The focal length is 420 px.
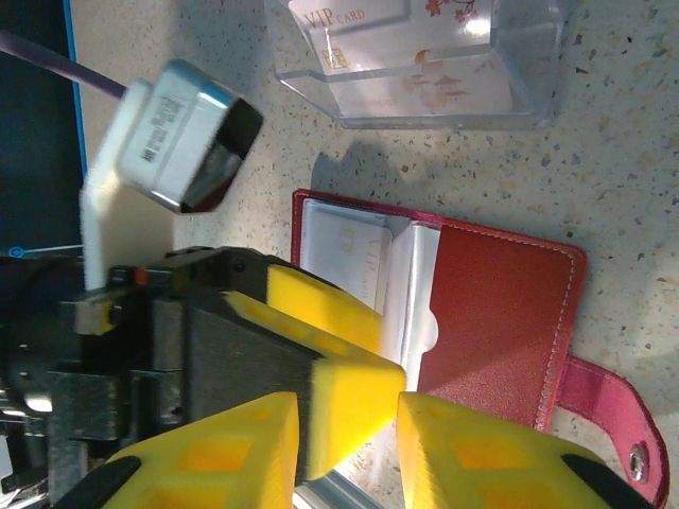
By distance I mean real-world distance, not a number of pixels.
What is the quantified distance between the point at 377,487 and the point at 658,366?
0.534 ft

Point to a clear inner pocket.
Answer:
(355, 255)

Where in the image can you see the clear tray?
(424,106)

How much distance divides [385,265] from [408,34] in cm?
9.5

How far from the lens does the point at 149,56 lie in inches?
15.02

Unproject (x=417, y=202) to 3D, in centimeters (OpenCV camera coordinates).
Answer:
(3.5, -2.6, 19.0)

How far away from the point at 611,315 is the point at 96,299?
162 mm

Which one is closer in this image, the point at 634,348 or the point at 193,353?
the point at 193,353

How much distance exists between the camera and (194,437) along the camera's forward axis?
7.0 cm

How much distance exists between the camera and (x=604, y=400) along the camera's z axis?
14.2 cm

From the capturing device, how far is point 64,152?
59.9cm

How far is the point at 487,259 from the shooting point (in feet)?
0.527

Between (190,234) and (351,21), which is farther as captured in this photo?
(190,234)

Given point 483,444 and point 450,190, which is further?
point 450,190

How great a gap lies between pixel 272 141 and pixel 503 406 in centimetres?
19.8

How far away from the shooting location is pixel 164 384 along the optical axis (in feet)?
0.374

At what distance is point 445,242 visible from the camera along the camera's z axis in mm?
174

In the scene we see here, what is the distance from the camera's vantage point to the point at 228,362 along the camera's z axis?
11.0 cm

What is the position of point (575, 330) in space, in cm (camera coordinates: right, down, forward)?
(8.4, 2.6, 14.8)
